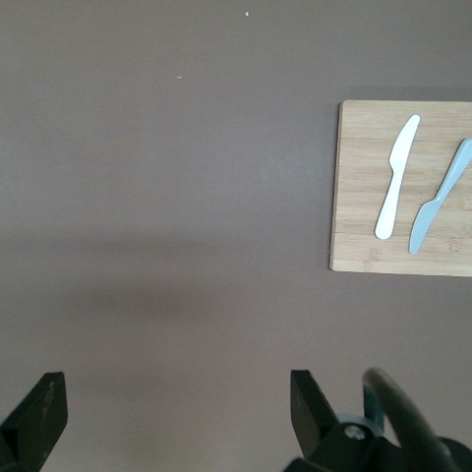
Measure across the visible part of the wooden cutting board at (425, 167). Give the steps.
Physical size ~ 23.9 cm
Endpoints: (422, 274), (427, 101)
Size in pixels = sqrt((427 - 422)**2 + (274 - 101)**2) = 173 px
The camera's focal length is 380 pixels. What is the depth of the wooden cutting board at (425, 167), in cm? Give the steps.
Distance = focal length * physical size / size in pixels = 380 * 23.9 / 173 = 52.5 cm
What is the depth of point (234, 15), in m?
0.53
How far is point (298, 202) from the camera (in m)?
0.55
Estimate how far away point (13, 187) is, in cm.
57.4
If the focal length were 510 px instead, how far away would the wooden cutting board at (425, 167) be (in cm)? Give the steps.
Distance = focal length * physical size / size in pixels = 510 * 23.9 / 173 = 70.5 cm
